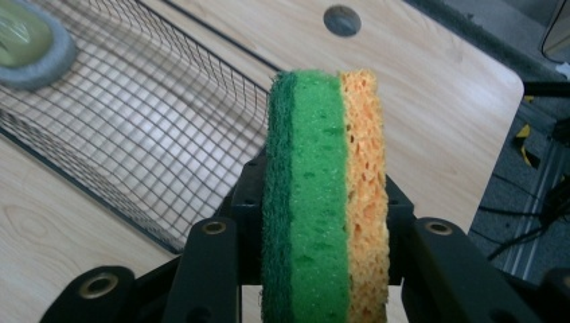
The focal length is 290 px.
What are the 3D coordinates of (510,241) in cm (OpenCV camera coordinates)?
(74.4, 26.5, 95.5)

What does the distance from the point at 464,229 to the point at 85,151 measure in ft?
1.30

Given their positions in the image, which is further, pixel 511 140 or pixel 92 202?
pixel 511 140

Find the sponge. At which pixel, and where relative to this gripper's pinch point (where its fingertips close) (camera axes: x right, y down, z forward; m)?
(326, 195), offset (0.000, 0.001, -0.048)

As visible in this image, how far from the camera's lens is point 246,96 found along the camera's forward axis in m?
0.32

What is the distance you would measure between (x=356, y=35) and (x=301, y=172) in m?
0.35

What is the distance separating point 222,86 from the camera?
1.040 feet

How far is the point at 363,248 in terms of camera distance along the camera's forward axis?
0.06 metres

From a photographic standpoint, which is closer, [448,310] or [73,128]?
[448,310]

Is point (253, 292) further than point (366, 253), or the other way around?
point (253, 292)

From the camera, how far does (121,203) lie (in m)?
0.27

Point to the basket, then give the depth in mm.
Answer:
[136, 121], 294 mm

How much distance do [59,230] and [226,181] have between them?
15.3cm

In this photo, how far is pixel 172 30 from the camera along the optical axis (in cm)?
32.2

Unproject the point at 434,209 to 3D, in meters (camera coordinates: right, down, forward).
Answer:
(0.162, 0.052, 0.314)

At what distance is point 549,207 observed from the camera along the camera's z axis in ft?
3.30

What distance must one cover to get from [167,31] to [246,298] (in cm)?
29.2

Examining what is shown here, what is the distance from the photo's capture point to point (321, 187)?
6.4 centimetres

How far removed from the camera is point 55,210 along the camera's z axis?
10.40 inches
